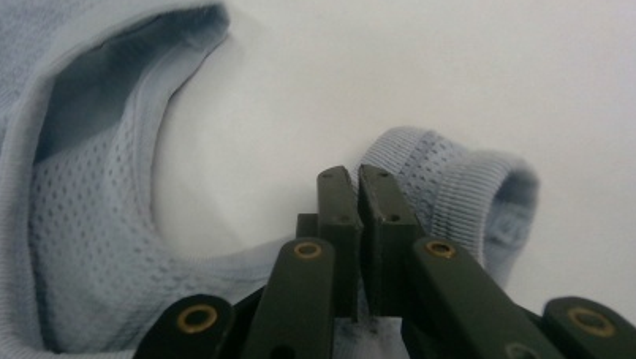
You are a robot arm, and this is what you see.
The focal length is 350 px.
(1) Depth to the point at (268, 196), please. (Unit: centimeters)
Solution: Approximately 12.6 centimeters.
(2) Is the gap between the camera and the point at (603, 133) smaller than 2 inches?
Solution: No
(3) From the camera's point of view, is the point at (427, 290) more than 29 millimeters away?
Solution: Yes
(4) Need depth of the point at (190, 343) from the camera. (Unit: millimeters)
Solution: Roughly 51 millimeters from the viewpoint.
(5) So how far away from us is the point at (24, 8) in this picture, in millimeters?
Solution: It's about 124 millimeters away.
